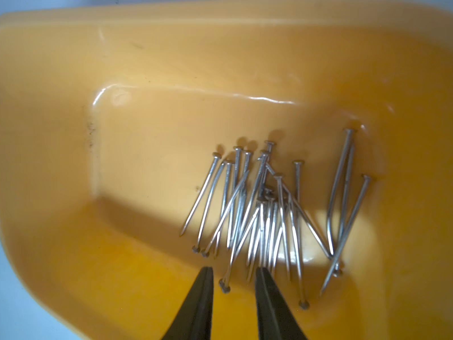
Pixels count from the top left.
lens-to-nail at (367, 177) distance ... 0.100 metres
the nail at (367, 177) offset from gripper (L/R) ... Right by 0.070 metres
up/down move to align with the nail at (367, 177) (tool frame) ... Up by 0.039 metres
